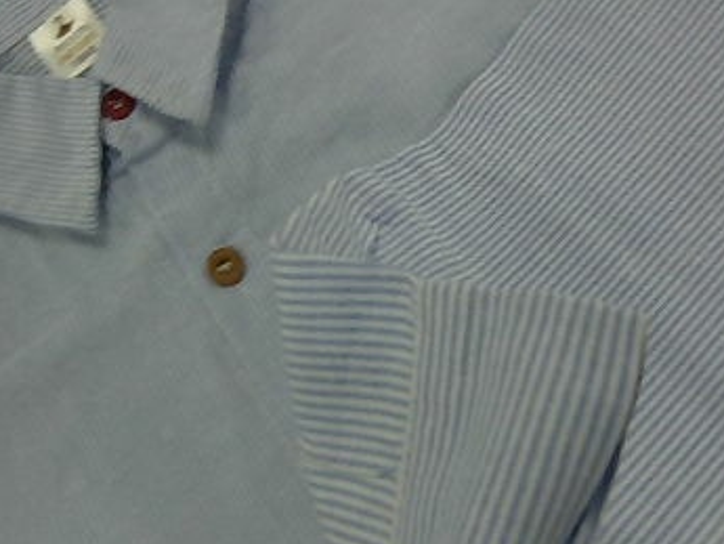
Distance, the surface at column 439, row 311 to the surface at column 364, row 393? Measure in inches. Straight line: 3.4 in.
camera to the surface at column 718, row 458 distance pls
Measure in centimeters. The surface at column 718, row 458 sits about 26.1 cm away.
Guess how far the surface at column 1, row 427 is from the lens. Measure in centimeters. Looks like 34.0 cm.
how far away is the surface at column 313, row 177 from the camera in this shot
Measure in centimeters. It's about 31.5 cm away.
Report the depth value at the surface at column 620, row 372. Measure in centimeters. It's roughly 15.1 cm from the lens.
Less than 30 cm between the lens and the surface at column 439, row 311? Yes
